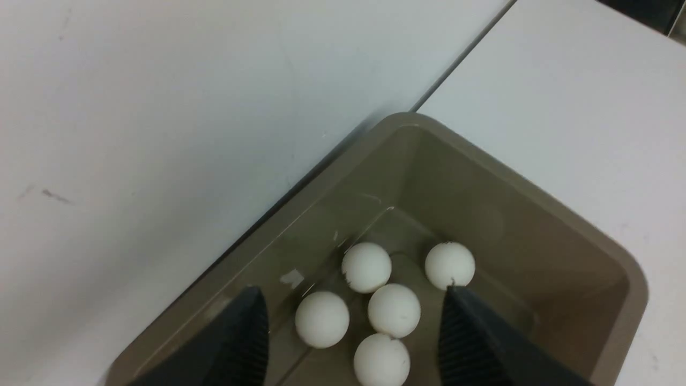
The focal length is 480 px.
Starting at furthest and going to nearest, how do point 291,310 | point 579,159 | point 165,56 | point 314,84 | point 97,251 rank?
point 579,159
point 291,310
point 314,84
point 97,251
point 165,56

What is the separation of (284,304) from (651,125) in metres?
0.48

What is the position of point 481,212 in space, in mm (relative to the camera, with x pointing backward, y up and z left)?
(-399, -11, -113)

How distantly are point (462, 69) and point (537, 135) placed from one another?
0.12 meters

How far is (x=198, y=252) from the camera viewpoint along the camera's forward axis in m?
0.27

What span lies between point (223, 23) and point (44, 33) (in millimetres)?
67

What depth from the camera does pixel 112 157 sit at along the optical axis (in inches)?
6.49

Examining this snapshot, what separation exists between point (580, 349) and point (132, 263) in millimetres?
291

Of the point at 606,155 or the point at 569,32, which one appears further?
the point at 569,32

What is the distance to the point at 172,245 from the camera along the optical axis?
23.8 centimetres

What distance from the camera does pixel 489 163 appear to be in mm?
382

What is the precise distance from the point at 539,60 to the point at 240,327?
0.61 metres

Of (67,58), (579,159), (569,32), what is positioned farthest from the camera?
(569,32)

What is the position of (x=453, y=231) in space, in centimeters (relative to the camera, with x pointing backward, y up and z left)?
(-43.0, -2.9, -9.7)

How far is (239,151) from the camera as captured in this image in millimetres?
239

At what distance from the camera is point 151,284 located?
0.24 m

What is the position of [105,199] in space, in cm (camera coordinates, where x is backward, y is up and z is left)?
(-17.4, 0.0, 8.6)

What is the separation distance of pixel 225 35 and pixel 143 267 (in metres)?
0.12

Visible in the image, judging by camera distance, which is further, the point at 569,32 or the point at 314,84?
the point at 569,32

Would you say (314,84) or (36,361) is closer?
(36,361)

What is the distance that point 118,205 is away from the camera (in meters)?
0.18

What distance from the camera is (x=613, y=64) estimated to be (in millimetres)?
626

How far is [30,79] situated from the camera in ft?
0.40
